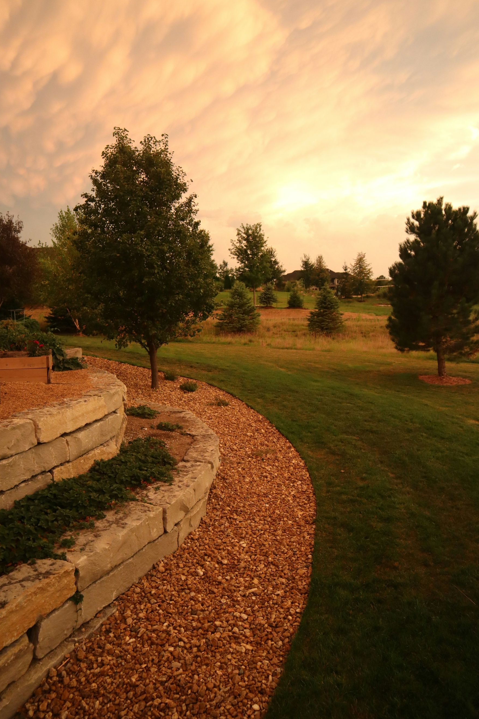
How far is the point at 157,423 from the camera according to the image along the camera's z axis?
25.1 ft

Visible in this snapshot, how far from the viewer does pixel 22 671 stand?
3122 millimetres

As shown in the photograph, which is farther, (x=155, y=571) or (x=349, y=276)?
(x=349, y=276)

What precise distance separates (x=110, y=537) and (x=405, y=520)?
4.25 m

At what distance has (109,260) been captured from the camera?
961 centimetres

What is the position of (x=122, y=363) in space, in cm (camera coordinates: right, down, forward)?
(-406, 12, 1402)

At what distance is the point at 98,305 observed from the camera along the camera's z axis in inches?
409

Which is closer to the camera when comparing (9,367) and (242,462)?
(9,367)

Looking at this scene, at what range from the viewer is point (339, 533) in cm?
568

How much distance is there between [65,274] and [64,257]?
4.59 ft

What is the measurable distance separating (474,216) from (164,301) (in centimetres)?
1078

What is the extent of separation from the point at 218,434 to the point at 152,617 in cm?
490

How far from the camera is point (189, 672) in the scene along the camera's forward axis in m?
3.46

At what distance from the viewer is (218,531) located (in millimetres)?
5485

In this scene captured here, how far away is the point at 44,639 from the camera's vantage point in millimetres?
3264

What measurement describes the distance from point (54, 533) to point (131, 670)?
1.39 metres

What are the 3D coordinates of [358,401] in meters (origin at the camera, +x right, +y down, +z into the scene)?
(3.45, 1.20, 11.67)

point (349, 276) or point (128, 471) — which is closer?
point (128, 471)

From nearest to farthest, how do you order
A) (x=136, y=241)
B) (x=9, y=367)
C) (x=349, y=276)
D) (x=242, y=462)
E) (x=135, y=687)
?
(x=135, y=687) < (x=9, y=367) < (x=242, y=462) < (x=136, y=241) < (x=349, y=276)

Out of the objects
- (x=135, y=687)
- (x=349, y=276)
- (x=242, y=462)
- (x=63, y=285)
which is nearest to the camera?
(x=135, y=687)

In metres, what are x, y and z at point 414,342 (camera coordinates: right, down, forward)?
(6.36, -0.62, 14.68)

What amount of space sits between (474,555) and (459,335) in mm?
10402

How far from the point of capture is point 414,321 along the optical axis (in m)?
14.3
